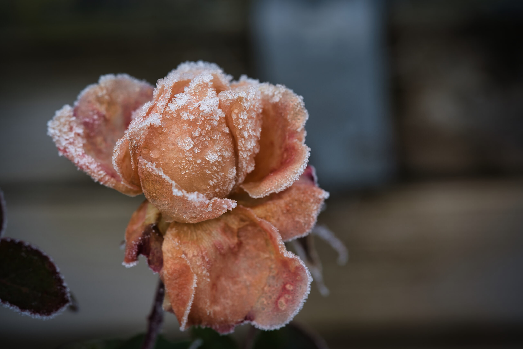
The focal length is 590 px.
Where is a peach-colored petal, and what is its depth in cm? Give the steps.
Position in the image: (185, 145)
Endpoints: (185, 63), (187, 222)
Apparent span = √((187 − 185)² + (222 − 63)²) = 159 px
Physical span ≈ 3.4 cm
Distance from the camera = focal length × physical span / apparent span = 590 × 3.4 / 159 = 12.6 cm
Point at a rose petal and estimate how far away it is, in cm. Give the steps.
Position in the image: (232, 273)
Endpoints: (164, 258), (308, 290)
Apparent span = √((308 − 164)² + (290 − 258)²) = 148 px
Physical span ≈ 3.4 cm
Distance from the camera = focal length × physical span / apparent span = 590 × 3.4 / 148 = 13.6 cm
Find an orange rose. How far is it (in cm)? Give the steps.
Position in the image: (205, 186)
Endpoints: (124, 76), (295, 312)
Apparent span = √((295 − 124)² + (312 − 76)²) = 291 px
Physical span ≈ 6.7 cm
Distance from the camera = focal length × physical span / apparent span = 590 × 6.7 / 291 = 13.6 cm
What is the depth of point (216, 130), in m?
0.13
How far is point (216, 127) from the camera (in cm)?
12.8
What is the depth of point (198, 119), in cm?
12.6
